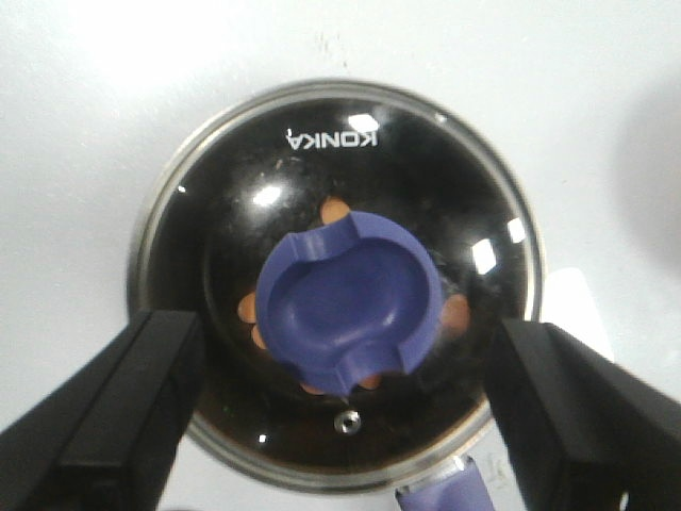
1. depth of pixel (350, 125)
Close to 21.7 cm.
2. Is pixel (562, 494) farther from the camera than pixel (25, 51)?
No.
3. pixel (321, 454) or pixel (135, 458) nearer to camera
Looks like pixel (135, 458).
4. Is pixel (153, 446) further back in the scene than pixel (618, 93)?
No.
